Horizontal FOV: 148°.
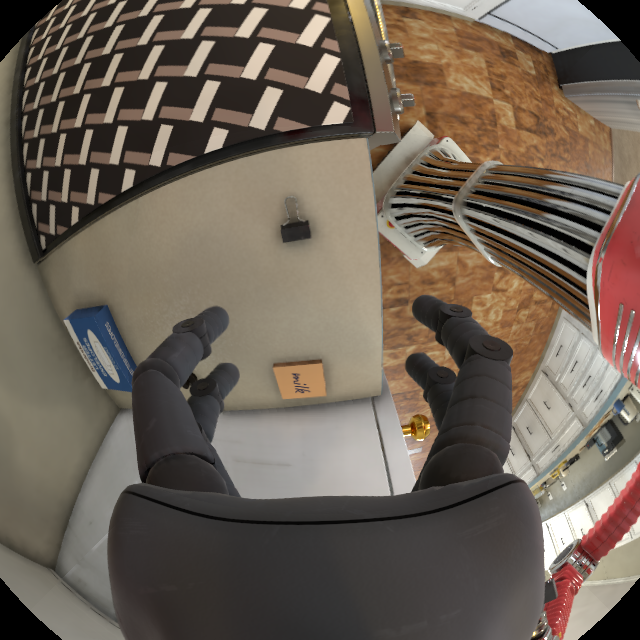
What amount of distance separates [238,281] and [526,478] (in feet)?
10.892

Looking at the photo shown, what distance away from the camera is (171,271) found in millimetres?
291

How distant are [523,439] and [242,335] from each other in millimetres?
3089

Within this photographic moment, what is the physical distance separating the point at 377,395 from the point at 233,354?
0.260 metres

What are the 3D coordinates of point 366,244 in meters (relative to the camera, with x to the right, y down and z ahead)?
(0.056, -0.091, 0.285)

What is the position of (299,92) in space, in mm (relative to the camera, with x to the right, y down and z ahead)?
(-22, -239, 181)

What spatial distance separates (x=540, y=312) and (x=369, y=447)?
6.661 feet

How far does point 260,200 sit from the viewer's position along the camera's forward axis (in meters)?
0.253

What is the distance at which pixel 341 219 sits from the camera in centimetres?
26.8

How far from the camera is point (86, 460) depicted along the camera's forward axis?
0.304 meters

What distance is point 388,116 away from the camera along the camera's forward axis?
20.0 centimetres

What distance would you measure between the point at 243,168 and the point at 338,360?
0.297 m

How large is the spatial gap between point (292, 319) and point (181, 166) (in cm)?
24.8

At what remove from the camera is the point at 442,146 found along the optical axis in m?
0.708

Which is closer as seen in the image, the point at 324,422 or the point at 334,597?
the point at 334,597

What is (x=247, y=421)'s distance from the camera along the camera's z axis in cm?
41.9

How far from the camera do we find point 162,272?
11.46 inches

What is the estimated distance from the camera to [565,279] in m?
0.249

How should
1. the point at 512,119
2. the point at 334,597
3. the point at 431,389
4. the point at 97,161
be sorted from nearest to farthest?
the point at 334,597 < the point at 431,389 < the point at 97,161 < the point at 512,119

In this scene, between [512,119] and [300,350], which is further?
[512,119]

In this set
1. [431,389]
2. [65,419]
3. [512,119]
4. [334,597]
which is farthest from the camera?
[512,119]

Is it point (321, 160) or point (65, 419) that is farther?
point (65, 419)

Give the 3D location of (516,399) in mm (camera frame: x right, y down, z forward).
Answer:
(2158, 873, 2018)
